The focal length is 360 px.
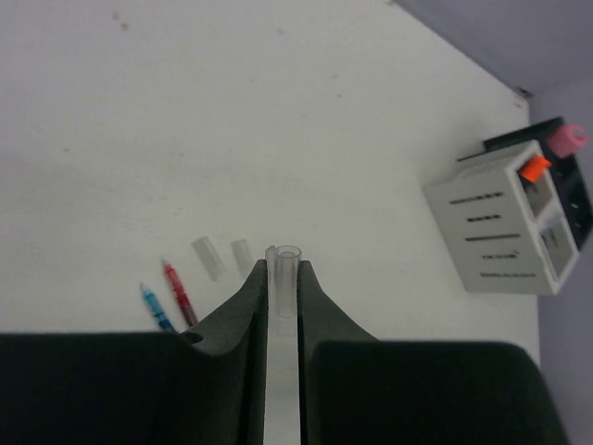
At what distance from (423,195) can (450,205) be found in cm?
4.3

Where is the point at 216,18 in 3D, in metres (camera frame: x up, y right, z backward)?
(0.226, -0.094, -0.391)

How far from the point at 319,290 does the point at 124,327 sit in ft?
0.846

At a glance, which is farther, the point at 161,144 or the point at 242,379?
the point at 161,144

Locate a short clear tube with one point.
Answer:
(283, 271)

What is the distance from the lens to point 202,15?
38.2 centimetres

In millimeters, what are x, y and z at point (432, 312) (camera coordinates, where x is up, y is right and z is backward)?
(-129, 191, -529)

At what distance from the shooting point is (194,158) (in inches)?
14.05

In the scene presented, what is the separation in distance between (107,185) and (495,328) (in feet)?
2.049

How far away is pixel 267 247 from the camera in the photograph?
0.390 m

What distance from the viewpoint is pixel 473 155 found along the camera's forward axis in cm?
58.7

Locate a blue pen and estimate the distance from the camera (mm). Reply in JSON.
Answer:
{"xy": [157, 309], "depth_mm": 315}

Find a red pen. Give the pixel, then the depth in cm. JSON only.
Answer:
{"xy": [180, 292], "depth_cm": 32.8}

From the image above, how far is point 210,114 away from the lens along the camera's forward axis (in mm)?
373

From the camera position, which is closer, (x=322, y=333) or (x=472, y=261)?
(x=322, y=333)

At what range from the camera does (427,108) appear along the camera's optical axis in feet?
1.926

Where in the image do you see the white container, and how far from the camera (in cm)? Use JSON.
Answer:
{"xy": [505, 227], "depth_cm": 48.3}

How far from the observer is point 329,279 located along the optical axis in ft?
1.414

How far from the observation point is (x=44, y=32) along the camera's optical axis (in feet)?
0.979

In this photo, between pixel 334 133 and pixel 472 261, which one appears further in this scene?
pixel 472 261

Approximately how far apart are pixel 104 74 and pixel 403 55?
44.1 cm
